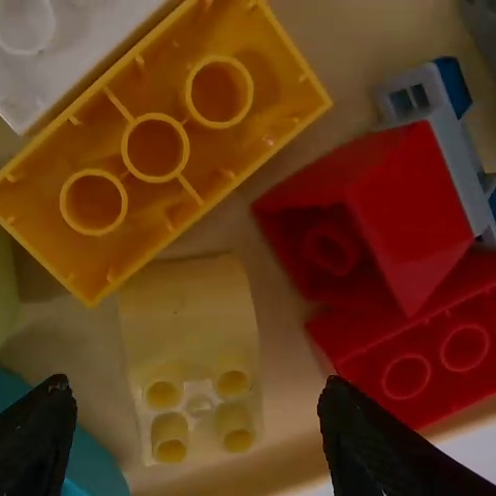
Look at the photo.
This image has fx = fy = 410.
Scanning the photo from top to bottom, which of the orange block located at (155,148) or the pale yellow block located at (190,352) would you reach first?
the orange block
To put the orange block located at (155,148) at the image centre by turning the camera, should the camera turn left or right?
left
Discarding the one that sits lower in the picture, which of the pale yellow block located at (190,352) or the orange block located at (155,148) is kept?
the orange block
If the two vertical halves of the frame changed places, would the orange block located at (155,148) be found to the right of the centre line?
yes
